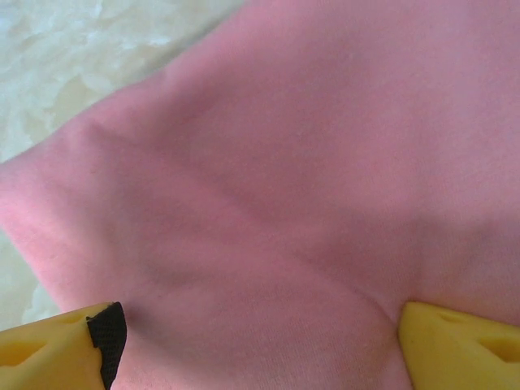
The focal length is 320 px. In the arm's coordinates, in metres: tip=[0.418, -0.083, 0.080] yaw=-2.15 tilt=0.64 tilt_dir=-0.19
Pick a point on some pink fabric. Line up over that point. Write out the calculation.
Pink fabric: at (311, 175)
Spot straight below the gripper: (267, 314)
Gap right in the picture ≈ 0.014 m
Gap up in the picture ≈ 0.045 m
Picture right, in the arm's axes = (cos(yaw), sin(yaw)) = (cos(-2.15), sin(-2.15)) = (-0.547, -0.837)
Picture up, in the arm's axes = (-sin(yaw), cos(yaw)) = (0.837, -0.547)
Move = gap right × picture right + gap up × picture up = 0.014 × (-0.547, -0.837) + 0.045 × (0.837, -0.547) = (0.030, -0.036) m
Target = tip + move = (0.418, -0.083) + (0.030, -0.036) = (0.448, -0.119) m
Length of the move = √(0.030² + (-0.036)²) = 0.047 m
Lined up before the move (within 0.02 m)? 0.047 ≥ 0.02, so no
